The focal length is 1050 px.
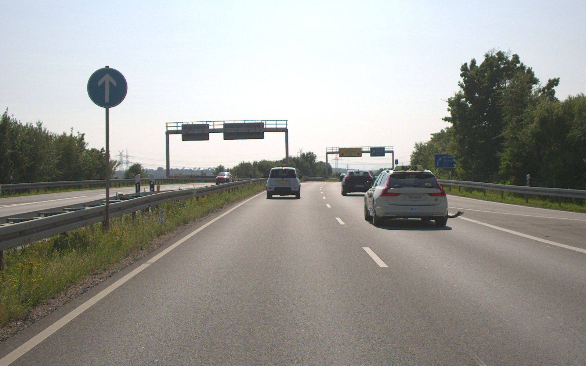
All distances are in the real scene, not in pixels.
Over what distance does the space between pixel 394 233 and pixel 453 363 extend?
50.7 feet

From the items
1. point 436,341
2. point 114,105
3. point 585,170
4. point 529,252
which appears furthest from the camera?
point 585,170

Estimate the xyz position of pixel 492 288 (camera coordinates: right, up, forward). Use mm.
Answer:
(2504, -1347, 13018)

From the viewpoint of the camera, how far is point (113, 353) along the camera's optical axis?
8.41m

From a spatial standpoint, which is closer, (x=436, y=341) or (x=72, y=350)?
(x=72, y=350)

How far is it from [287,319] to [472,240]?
11.7 meters

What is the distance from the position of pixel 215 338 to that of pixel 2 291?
245cm

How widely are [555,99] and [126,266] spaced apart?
149 feet

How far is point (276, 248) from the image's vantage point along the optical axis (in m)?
19.0

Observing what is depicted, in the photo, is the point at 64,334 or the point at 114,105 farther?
the point at 114,105

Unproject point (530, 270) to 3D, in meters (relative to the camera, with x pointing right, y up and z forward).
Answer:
(3.50, -1.32, 15.26)

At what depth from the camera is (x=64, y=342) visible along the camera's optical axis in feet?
29.2

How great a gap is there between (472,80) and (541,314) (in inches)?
2370

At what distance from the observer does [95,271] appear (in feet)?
47.7

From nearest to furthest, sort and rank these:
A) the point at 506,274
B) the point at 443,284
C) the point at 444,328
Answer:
the point at 444,328 < the point at 443,284 < the point at 506,274

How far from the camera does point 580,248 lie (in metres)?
19.2

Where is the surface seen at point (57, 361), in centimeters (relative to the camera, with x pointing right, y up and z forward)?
(-180, -139, 803)

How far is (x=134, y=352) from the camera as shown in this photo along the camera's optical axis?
824 cm

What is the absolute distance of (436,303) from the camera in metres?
11.6

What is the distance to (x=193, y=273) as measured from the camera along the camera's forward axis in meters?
14.6

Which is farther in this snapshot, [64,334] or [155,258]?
[155,258]

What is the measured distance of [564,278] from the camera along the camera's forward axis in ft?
46.5

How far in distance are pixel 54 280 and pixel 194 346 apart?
3.96 metres
